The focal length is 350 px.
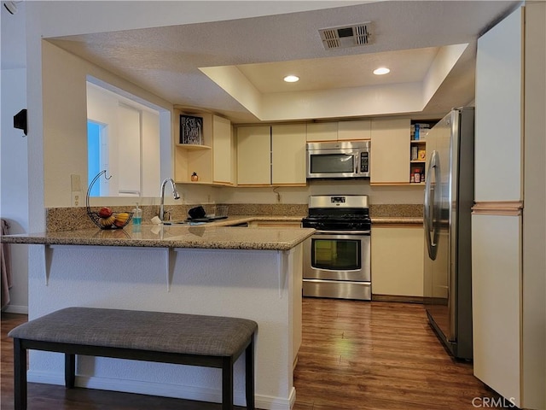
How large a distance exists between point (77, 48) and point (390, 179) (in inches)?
130

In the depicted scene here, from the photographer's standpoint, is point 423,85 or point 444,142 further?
point 423,85

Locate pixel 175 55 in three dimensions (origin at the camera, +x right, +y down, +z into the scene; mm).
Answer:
(-645, -984, 2297)

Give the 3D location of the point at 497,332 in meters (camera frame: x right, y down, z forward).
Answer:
(1.18, 0.67, 1.83)

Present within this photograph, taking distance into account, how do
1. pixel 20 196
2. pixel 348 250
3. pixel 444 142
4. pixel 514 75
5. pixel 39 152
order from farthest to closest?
pixel 348 250, pixel 20 196, pixel 444 142, pixel 39 152, pixel 514 75

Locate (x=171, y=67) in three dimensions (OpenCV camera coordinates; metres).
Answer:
(-0.72, -0.98, 2.48)

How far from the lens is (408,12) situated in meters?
1.77

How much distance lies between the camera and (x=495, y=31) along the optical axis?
1.83m

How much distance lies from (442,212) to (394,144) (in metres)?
1.75

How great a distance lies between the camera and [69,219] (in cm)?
225

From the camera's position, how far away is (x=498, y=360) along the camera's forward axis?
5.96ft

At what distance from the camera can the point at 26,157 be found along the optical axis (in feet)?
10.5

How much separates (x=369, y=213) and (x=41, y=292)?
3499 mm

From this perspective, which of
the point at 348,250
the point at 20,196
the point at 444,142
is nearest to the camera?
the point at 444,142

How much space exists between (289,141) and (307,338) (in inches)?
96.5

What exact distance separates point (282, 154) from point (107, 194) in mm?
2468

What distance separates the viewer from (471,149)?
7.24 feet

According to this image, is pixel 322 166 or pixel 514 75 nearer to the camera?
pixel 514 75

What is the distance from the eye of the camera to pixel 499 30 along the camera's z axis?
1.80 m

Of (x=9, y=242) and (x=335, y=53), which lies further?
(x=335, y=53)

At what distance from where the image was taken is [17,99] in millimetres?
3219

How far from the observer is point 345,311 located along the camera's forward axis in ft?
11.4

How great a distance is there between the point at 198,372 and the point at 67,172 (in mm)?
1490
